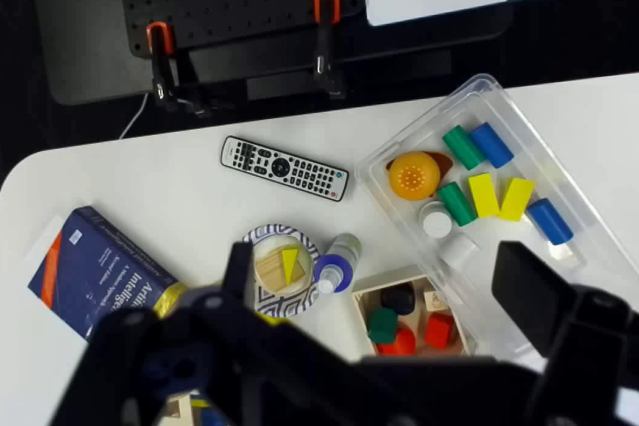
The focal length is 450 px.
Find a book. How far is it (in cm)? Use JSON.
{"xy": [106, 273], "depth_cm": 75.3}
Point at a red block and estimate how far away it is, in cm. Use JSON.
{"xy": [440, 330], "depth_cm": 66.3}
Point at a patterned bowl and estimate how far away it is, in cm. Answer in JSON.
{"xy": [267, 233], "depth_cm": 70.0}
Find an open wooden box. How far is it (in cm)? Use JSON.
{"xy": [391, 281], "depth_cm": 64.9}
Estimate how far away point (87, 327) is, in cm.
77.6
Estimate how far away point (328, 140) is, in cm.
68.7
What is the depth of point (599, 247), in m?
0.617
